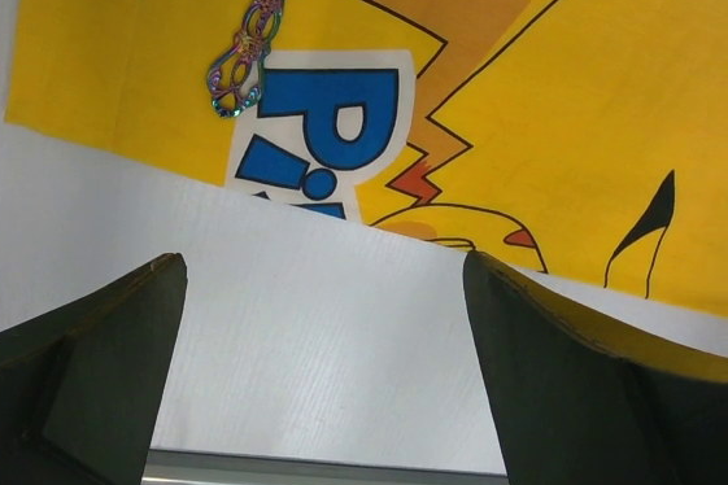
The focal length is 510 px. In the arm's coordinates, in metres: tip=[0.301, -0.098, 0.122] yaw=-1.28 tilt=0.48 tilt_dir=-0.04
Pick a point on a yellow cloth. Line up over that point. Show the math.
Yellow cloth: at (572, 43)
Going straight down, the gripper lands at: (288, 151)
Gap right in the picture ≈ 0.136 m
Gap up in the picture ≈ 0.048 m
Picture right, in the arm's axes = (cos(yaw), sin(yaw)) = (cos(-1.28), sin(-1.28)) = (0.287, -0.958)
Picture up, in the arm's axes = (-sin(yaw), cos(yaw)) = (0.958, 0.287)
Move = gap right × picture right + gap up × picture up = 0.136 × (0.287, -0.958) + 0.048 × (0.958, 0.287) = (0.085, -0.117) m
Target = tip + move = (0.301, -0.098) + (0.085, -0.117) = (0.386, -0.215) m
Distance to move = √(0.085² + (-0.117)²) = 0.145 m
Lined up before moving (within 0.02 m)? 0.145 ≥ 0.02, so no
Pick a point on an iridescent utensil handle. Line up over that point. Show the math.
Iridescent utensil handle: at (247, 56)
Going straight down, the gripper lands at: (288, 151)
Gap right in the picture ≈ -0.017 m
Gap up in the picture ≈ 0.046 m
Picture right, in the arm's axes = (cos(yaw), sin(yaw)) = (cos(-1.28), sin(-1.28)) = (0.287, -0.958)
Picture up, in the arm's axes = (-sin(yaw), cos(yaw)) = (0.958, 0.287)
Move = gap right × picture right + gap up × picture up = -0.017 × (0.287, -0.958) + 0.046 × (0.958, 0.287) = (0.039, 0.029) m
Target = tip + move = (0.301, -0.098) + (0.039, 0.029) = (0.340, -0.069) m
Distance to move = √(0.039² + 0.029²) = 0.049 m
Lined up before moving (within 0.02 m)? 0.049 ≥ 0.02, so no
